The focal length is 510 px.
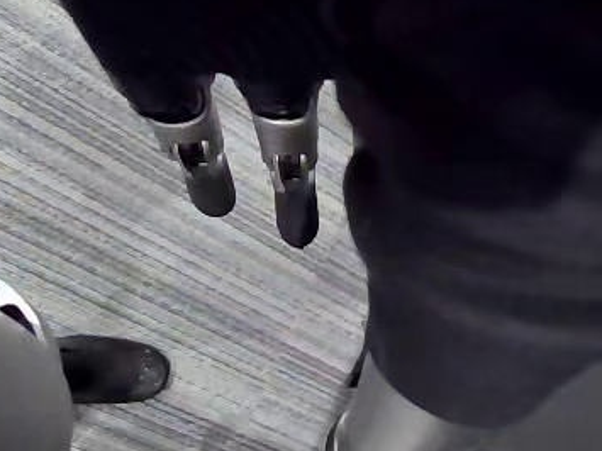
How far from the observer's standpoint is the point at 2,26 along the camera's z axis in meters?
0.615

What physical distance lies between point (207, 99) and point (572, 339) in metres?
0.111

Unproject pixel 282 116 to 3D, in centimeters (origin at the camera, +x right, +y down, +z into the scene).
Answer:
(-0.5, -2.9, 14.6)

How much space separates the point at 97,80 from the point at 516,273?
0.634 m

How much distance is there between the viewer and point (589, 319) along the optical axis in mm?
64

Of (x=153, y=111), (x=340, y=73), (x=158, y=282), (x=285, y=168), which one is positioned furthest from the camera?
(x=158, y=282)

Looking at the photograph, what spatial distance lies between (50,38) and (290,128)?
0.561m

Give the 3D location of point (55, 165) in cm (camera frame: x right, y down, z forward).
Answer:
(-25.9, -5.9, 59.7)

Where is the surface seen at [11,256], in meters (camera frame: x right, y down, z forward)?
(-0.297, 0.036, 0.569)

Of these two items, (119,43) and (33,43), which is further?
(33,43)

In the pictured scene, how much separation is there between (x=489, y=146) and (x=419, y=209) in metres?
0.012

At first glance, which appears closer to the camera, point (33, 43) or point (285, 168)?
point (285, 168)

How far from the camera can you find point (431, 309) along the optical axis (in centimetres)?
7.5

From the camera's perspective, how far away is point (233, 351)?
1.974ft

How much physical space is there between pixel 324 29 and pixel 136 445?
1.908 ft

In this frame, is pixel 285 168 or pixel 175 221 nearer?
pixel 285 168

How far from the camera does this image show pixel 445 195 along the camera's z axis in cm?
6.6

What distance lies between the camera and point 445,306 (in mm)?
74

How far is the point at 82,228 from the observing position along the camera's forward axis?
1.934 feet

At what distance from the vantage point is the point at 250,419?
0.591 meters

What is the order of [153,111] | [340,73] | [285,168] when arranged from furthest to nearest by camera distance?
1. [285,168]
2. [153,111]
3. [340,73]

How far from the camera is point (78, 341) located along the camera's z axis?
541 mm

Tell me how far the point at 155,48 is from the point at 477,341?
70 millimetres
